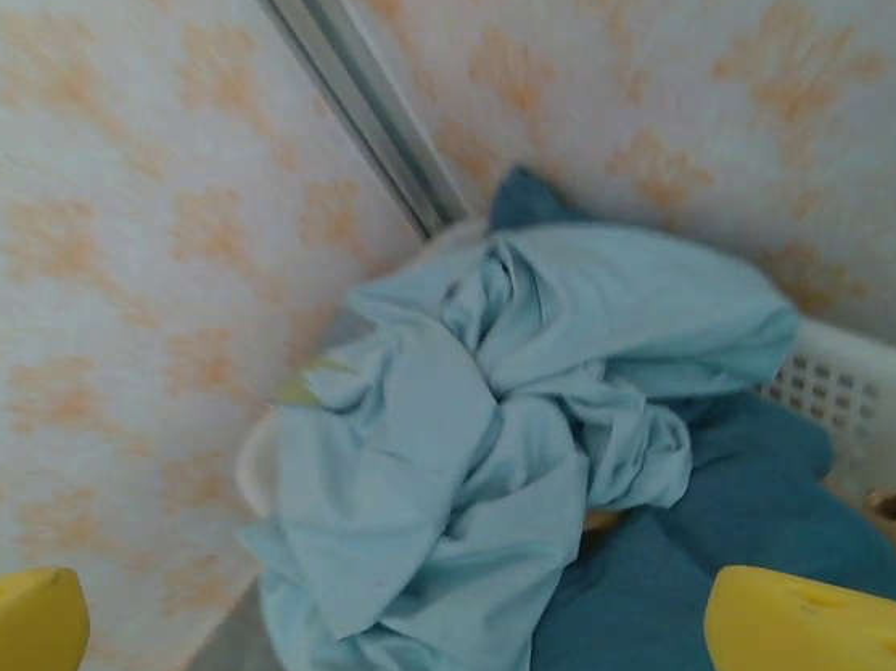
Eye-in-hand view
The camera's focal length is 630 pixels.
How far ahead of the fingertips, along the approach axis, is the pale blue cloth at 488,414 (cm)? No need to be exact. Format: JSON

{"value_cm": 18}

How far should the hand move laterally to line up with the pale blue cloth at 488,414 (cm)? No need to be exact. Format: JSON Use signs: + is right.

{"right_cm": 4}

